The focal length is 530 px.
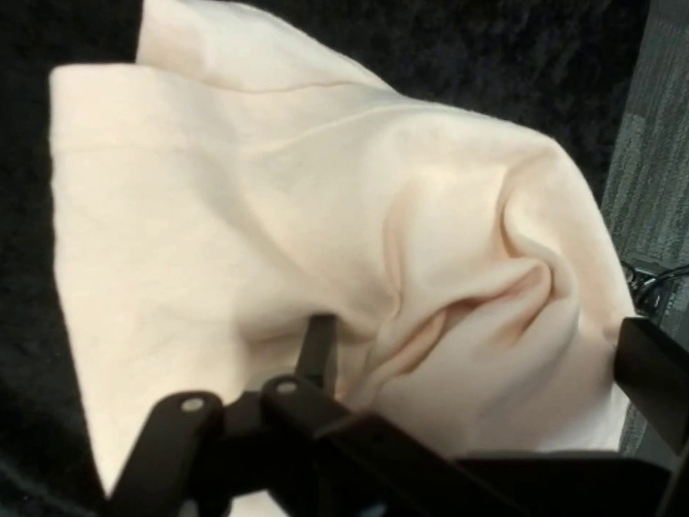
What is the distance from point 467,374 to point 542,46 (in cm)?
13.8

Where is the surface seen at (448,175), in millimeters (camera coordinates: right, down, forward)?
(32, -26, 160)

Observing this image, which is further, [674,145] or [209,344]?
[674,145]

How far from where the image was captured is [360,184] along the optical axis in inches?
6.21

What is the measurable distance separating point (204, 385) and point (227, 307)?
0.080ft

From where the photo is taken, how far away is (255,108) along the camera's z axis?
161 millimetres

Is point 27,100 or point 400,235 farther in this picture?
point 27,100

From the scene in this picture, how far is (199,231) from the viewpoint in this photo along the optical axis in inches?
5.99

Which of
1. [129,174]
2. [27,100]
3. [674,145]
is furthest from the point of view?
[674,145]

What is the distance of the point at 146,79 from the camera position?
0.494 ft

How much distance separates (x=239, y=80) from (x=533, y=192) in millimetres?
96

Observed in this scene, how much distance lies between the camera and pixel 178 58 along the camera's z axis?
15.9 centimetres

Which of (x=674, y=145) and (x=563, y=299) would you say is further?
(x=674, y=145)

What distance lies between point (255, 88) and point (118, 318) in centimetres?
7.9

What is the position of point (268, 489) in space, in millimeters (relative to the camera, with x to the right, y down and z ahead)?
(-17, 51, 117)

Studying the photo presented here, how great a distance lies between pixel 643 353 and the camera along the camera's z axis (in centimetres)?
14.0

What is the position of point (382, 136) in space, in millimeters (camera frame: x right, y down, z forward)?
(11, -37, 158)

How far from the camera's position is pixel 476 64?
0.669 ft

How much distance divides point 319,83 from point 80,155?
0.072 m

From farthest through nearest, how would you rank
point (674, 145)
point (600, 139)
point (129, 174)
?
point (674, 145) → point (600, 139) → point (129, 174)

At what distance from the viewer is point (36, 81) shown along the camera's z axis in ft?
0.599

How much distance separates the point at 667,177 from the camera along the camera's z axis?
1.195 meters

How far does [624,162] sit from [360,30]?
3.849ft
